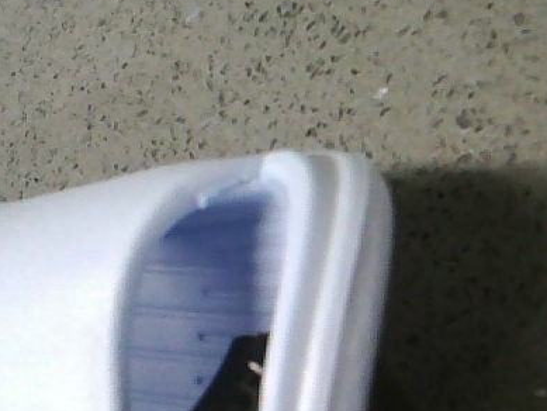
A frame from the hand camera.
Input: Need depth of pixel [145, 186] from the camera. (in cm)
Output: Approx. 13.3 centimetres.
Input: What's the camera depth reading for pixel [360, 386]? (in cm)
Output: Approx. 9.0 centimetres.
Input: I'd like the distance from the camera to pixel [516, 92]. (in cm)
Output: Approx. 15.0 centimetres.
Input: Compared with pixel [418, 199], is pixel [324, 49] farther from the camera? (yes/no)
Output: Yes.
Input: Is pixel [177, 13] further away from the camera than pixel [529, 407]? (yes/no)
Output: Yes.
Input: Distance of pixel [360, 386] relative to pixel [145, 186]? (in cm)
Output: Approx. 6.2 centimetres.
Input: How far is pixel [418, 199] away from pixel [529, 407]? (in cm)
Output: Approx. 5.0 centimetres.
